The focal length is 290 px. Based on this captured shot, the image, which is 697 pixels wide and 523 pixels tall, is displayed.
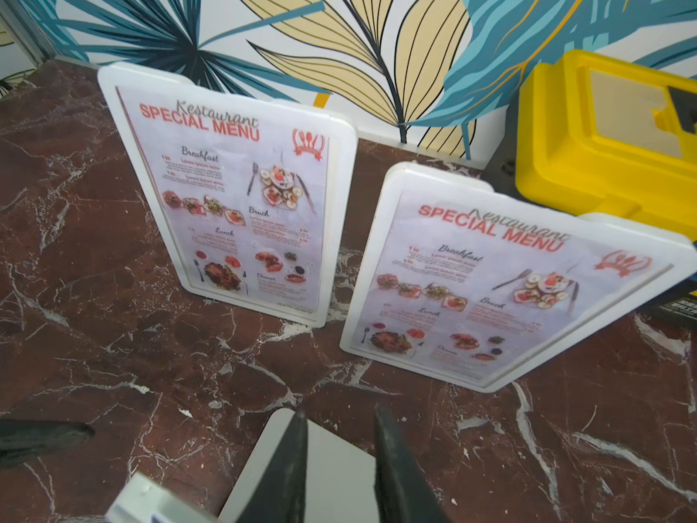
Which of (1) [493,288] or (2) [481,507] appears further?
(2) [481,507]

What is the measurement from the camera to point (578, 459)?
0.308 m

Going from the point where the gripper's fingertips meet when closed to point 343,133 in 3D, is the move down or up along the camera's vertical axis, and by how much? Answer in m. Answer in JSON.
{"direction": "up", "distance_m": 0.121}

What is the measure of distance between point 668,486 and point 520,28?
48.4 centimetres

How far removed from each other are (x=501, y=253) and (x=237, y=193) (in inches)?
7.42

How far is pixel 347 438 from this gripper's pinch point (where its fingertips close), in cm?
22.7

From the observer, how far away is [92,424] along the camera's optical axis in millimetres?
275

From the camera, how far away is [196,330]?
32.2 centimetres

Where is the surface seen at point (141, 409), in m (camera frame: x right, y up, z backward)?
(-0.204, -0.135, -0.284)

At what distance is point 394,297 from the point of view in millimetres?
237

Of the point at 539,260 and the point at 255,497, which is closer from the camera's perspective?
the point at 255,497

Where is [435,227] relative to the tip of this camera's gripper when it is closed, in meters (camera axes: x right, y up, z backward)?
(0.054, 0.069, -0.082)

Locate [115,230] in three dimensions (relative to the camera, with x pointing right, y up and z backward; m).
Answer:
(-0.296, 0.037, -0.364)

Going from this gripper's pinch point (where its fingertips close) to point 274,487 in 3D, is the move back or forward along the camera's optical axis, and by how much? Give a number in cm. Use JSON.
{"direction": "back", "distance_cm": 3.1}

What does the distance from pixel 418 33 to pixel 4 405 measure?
23.22 inches

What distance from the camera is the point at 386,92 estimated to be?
0.447 meters

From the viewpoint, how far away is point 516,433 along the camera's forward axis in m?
0.312

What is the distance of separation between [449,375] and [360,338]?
10.3 cm

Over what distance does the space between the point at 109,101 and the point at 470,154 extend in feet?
1.581

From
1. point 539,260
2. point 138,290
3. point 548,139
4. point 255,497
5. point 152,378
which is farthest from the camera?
point 138,290

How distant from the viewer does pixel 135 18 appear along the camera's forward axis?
0.437m

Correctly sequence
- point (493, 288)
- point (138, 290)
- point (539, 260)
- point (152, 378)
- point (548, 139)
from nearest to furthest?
point (539, 260) → point (493, 288) → point (548, 139) → point (152, 378) → point (138, 290)

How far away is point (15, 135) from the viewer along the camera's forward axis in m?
0.412

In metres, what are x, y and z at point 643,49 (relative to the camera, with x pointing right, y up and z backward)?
(0.338, 0.226, -0.343)

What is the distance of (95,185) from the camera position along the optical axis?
389 millimetres

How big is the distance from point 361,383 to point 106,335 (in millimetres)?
278

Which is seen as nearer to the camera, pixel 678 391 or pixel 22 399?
pixel 22 399
